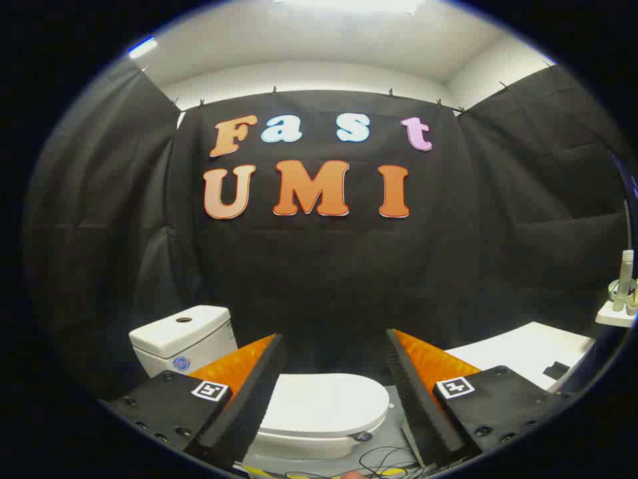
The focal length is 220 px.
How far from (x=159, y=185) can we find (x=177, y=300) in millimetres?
832

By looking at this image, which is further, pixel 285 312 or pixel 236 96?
pixel 236 96

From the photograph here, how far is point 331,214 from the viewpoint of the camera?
1.079 meters

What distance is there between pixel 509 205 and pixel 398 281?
96.0 centimetres

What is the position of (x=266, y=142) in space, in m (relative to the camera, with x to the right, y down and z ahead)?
(-0.308, -0.634, 1.113)

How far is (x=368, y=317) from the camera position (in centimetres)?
104.7

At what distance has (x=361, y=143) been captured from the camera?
112.3cm

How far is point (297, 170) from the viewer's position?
1.092 meters

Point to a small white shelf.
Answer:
[621, 316]

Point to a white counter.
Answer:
(526, 356)

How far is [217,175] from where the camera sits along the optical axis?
1.107 m

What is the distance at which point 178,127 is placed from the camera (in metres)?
1.133

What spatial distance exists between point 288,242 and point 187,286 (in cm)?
72.2

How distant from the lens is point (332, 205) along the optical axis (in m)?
1.082

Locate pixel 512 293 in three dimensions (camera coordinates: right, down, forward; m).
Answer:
(1.246, 0.388, 0.958)

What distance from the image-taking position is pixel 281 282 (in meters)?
1.054

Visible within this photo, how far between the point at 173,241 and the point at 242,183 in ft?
1.927
